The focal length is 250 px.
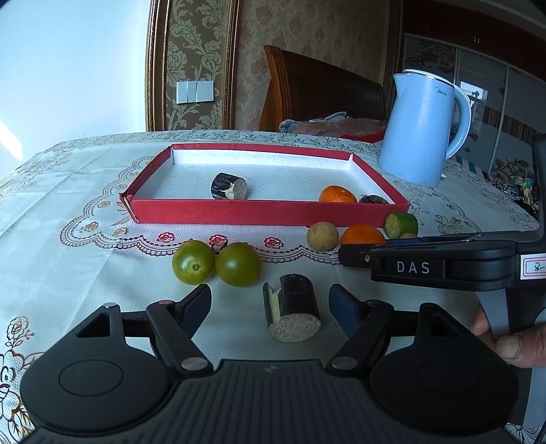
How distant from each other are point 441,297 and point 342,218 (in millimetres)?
135

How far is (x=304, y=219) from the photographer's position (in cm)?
26.7

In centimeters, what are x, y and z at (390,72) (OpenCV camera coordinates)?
(142.2, -182.6, 237.6)

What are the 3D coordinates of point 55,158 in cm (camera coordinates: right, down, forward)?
(-51.9, -16.6, 43.7)

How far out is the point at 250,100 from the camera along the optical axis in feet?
3.907

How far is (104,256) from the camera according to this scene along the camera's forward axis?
0.200m

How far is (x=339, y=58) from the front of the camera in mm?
1615

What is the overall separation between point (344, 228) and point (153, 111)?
84.7cm

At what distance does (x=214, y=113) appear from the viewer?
102.4 centimetres

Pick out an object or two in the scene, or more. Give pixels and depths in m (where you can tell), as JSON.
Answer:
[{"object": "lace-patterned cloth", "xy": [68, 219]}, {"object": "light blue kettle", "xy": [423, 130], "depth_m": 0.410}]

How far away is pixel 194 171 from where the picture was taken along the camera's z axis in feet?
1.236

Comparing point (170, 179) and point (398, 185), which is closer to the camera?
point (170, 179)

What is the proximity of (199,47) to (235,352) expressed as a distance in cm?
106.8

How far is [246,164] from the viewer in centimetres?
41.2

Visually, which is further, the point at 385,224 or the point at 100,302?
the point at 385,224

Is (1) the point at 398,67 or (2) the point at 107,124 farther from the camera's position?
(1) the point at 398,67

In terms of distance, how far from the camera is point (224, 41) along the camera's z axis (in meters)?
0.869

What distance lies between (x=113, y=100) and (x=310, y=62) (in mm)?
1152
